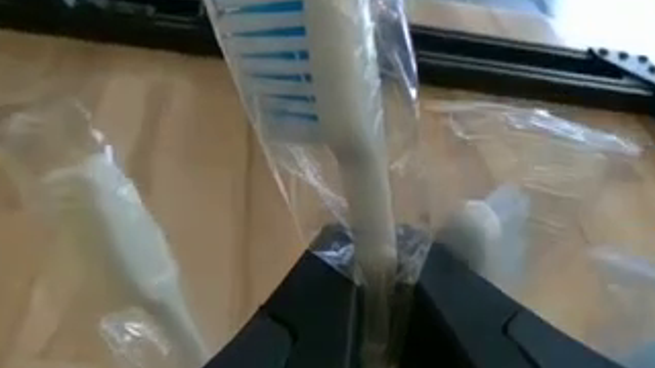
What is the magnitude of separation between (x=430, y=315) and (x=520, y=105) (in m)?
0.479

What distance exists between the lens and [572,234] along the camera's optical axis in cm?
41.1

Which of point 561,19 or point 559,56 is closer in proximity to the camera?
point 559,56

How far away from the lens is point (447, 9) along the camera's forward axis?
64.4 cm

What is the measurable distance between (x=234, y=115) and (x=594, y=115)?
0.295 metres

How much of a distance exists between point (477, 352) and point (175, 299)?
0.263 metres

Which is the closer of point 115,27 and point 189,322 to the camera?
point 189,322

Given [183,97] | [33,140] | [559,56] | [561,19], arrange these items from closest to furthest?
[33,140] < [183,97] < [559,56] < [561,19]

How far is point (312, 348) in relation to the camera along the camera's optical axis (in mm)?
67

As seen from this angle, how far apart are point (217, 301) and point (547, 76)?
348 mm

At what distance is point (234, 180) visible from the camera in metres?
0.391

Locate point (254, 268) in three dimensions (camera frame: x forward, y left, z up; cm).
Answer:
(34.1, 3.7, -4.3)

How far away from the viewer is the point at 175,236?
34.7 cm

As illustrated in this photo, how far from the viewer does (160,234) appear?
34.6cm

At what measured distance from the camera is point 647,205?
0.456 metres

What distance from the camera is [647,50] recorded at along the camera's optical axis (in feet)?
9.030

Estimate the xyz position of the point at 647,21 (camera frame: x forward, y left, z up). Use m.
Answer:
(3.015, -1.465, 0.745)

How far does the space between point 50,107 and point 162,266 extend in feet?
0.498

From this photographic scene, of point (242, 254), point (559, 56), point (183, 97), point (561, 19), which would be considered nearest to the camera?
point (242, 254)

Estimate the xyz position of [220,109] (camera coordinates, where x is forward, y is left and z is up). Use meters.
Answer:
(0.446, 0.072, 0.051)

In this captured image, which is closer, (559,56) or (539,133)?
(539,133)

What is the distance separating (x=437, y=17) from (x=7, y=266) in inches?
17.47

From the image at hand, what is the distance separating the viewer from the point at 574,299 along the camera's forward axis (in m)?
0.368
